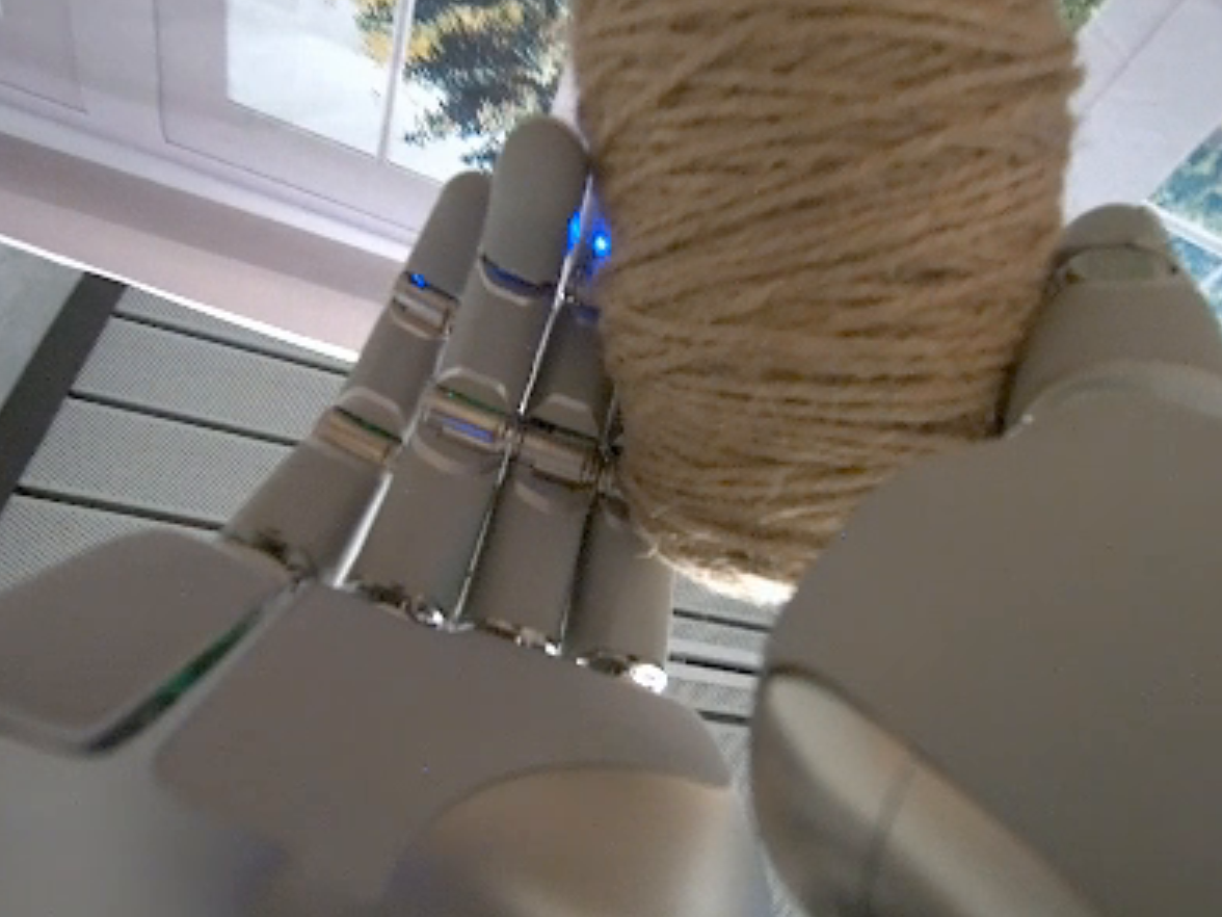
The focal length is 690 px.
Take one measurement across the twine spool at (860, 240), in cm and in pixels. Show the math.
Actual size ≈ 5.6 cm
Edges: (615, 240), (1055, 240)
Size in the image = 1055 − 615 = 440 px
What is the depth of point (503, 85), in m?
0.525
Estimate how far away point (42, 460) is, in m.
1.193
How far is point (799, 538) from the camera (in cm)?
9.4
